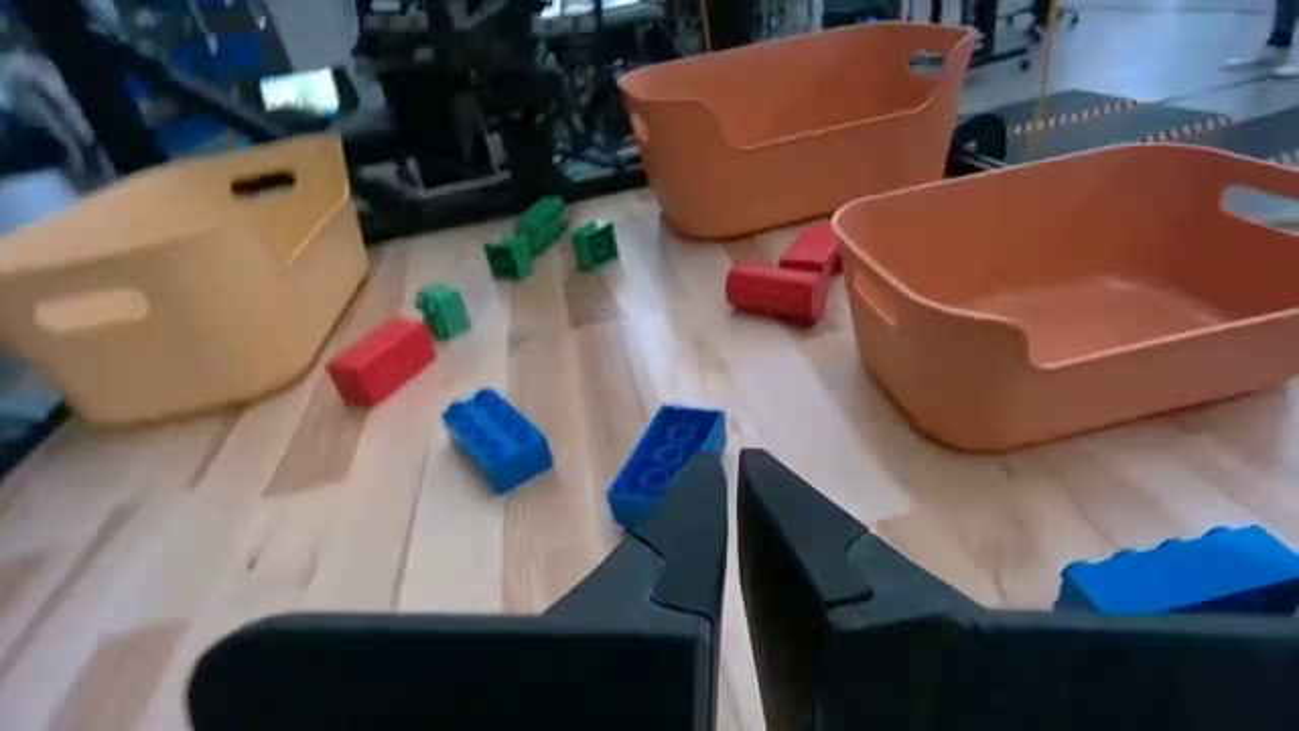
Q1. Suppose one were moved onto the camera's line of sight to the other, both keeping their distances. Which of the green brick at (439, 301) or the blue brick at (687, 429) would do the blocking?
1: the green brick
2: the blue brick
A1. 2

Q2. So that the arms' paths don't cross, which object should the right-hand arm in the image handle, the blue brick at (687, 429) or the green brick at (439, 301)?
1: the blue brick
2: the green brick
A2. 1

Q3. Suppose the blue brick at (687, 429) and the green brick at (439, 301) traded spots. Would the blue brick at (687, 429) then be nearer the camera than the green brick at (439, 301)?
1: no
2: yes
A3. 1

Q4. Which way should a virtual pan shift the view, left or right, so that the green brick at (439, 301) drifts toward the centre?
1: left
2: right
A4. 1

